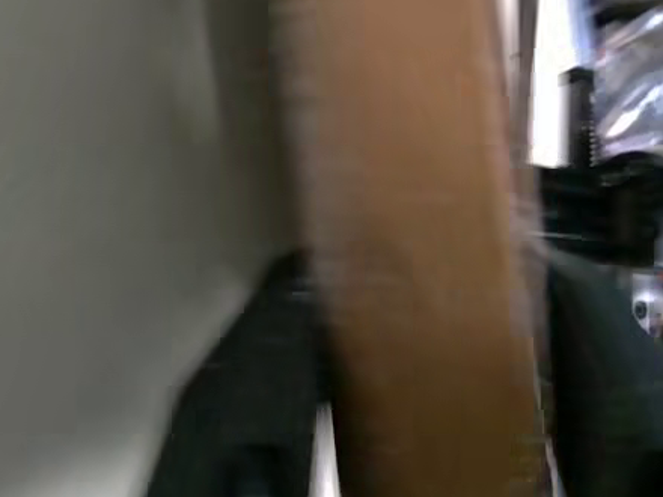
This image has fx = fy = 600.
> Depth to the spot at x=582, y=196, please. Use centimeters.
Approximately 21.4 cm.
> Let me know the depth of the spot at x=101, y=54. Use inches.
Around 3.6 in.
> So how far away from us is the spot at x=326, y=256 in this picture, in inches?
The camera is 2.8 in from the spot at x=326, y=256.
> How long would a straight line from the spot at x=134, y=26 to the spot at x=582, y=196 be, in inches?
roughly 6.8 in
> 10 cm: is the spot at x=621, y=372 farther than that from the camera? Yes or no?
No.
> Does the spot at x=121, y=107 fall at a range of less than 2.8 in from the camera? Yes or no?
No.
